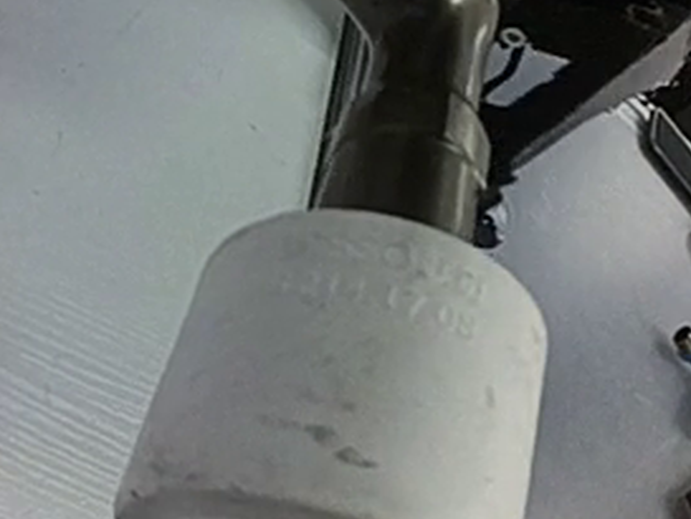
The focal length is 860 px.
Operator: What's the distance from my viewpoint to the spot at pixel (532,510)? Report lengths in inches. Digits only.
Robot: 20.8
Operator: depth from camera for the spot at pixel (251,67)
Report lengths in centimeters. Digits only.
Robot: 52.9
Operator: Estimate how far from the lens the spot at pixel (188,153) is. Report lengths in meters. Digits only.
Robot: 0.463
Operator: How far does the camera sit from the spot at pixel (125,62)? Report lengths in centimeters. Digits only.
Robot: 45.8
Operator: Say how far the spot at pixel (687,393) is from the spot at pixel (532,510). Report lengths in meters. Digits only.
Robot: 0.284
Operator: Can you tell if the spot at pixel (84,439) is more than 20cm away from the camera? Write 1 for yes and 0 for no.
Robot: 1
